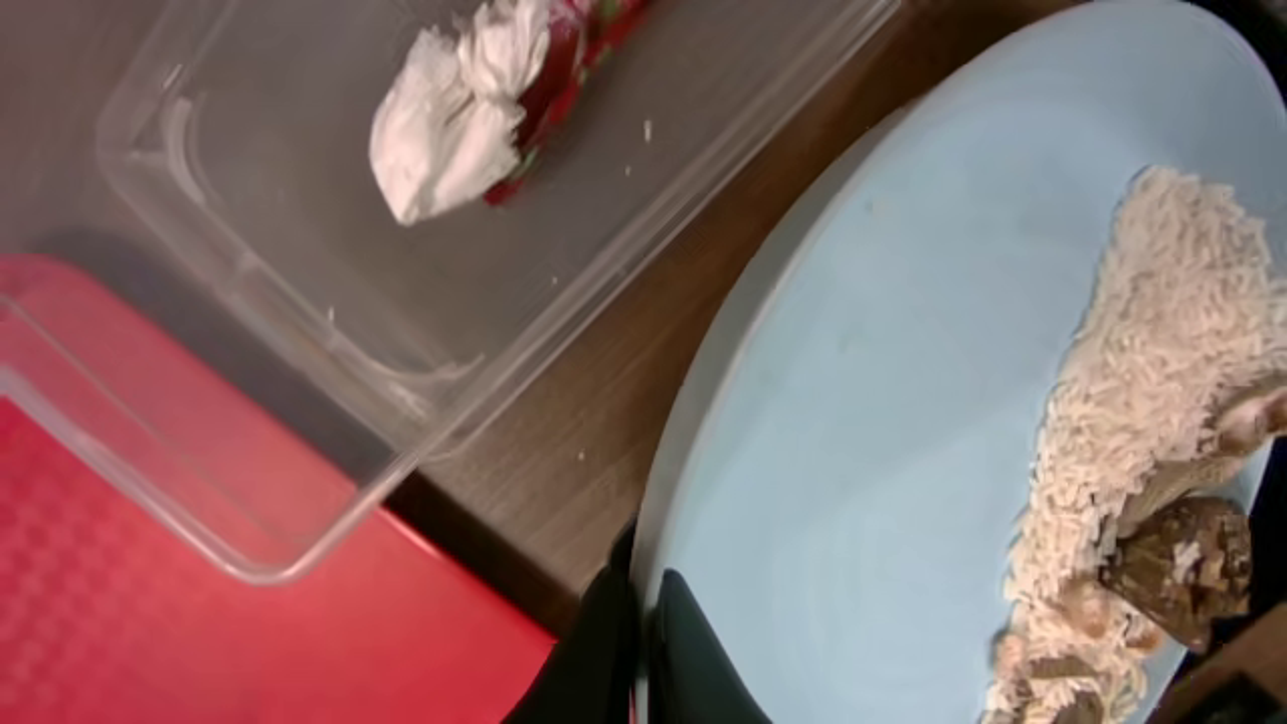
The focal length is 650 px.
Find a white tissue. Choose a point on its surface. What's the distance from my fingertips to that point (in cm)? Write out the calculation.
Where the fingertips would meet: pixel (636, 599), depth ≈ 9.5 cm
White tissue: pixel (449, 117), depth ≈ 21.0 cm
Forward = object depth - fingertip depth = 21.0 - 9.5 = 11.5 cm
Right of the fingertips ≈ -6.1 cm
Down from the fingertips ≈ -11.3 cm
Total distance = √(forward² + right² + down²) = √(11.5² + (-6.1)² + (-11.3)²) = 17.2 cm
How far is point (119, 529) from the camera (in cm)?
30.0
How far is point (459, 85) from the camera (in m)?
0.206
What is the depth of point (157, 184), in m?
0.260
